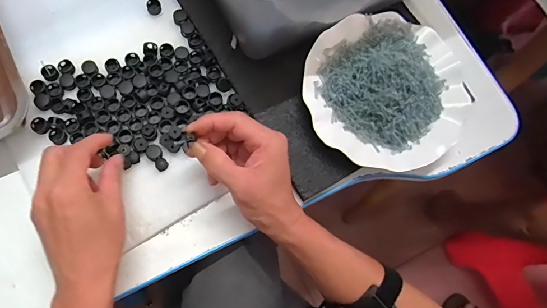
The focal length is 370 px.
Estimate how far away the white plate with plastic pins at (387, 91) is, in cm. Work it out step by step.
Edges: (301, 94), (470, 95)
Physical size ≈ 18.8 cm
Apparent size = sqrt((470 - 301)^2 + (95 - 94)^2) = 169 px
Depth = focal length * physical size / apparent size = 370 * 18.8 / 169 = 41.2 cm
